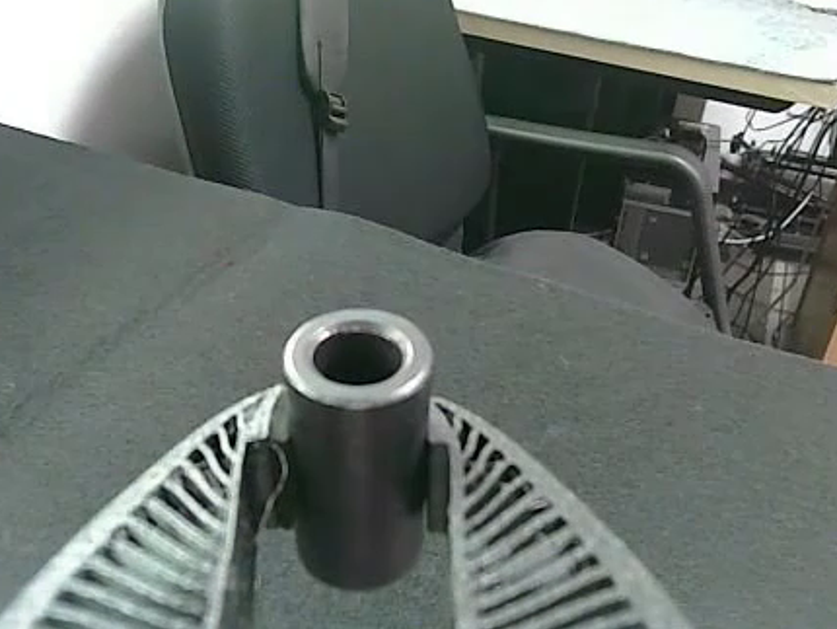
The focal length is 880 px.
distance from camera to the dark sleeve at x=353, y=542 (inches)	4.9
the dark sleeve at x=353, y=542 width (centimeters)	2.0
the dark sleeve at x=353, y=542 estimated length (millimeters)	42
